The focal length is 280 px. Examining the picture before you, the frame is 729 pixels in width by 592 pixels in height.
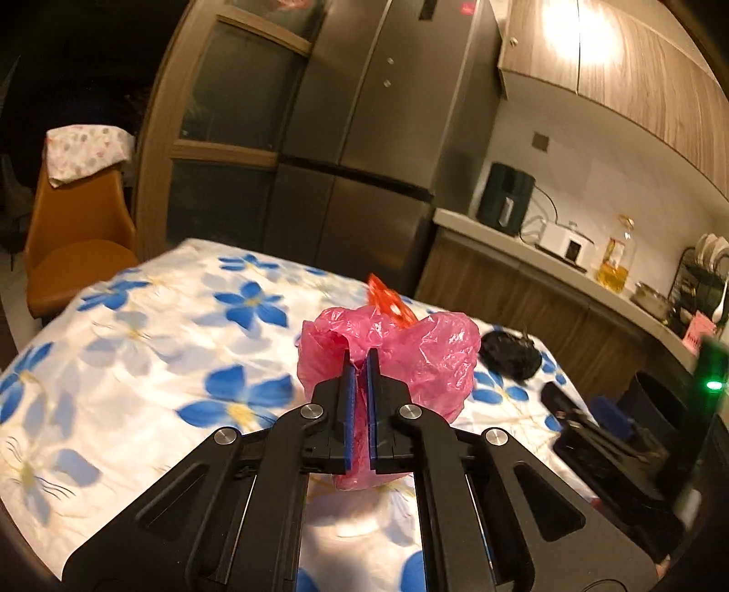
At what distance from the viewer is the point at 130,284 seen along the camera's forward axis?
262 mm

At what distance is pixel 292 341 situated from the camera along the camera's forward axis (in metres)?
0.28

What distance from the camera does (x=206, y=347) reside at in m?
0.22

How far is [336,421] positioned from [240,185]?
1.23 m

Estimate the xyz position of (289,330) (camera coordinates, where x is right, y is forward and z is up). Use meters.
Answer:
(-0.080, 0.298, -0.045)

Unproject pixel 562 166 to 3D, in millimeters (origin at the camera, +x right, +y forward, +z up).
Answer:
(1020, 1027, 623)

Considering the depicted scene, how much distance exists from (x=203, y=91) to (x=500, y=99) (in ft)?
4.62

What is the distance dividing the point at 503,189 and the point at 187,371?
122.9cm

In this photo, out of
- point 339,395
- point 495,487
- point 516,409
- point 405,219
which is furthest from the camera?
point 405,219

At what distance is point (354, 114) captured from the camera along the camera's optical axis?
0.85 meters

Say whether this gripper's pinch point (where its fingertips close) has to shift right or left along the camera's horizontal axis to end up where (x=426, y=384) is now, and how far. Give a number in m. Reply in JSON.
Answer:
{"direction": "right", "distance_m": 0.030}

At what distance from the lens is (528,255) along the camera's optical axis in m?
0.77

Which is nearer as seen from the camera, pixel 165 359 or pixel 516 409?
pixel 165 359

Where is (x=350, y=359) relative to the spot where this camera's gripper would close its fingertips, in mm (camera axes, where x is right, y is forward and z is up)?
(-5, -15, 5)

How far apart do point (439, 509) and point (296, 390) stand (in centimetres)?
19.3

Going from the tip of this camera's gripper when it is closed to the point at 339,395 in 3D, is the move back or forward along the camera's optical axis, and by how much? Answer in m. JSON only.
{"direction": "back", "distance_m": 0.042}

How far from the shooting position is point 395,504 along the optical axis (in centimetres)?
14.6

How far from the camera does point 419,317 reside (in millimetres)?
425

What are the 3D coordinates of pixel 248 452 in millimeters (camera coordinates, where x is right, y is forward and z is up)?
(-33, 65, -47)

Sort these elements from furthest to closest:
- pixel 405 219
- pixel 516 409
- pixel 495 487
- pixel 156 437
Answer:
pixel 405 219 → pixel 516 409 → pixel 156 437 → pixel 495 487

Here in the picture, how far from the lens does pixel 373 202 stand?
0.89m

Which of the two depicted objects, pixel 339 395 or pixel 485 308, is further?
pixel 485 308

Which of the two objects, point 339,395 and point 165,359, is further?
point 165,359

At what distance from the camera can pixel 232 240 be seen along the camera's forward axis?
3.875ft

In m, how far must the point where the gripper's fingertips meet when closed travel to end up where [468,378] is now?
0.05

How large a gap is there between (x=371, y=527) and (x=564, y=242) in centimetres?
114.2

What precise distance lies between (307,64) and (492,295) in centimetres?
122.5
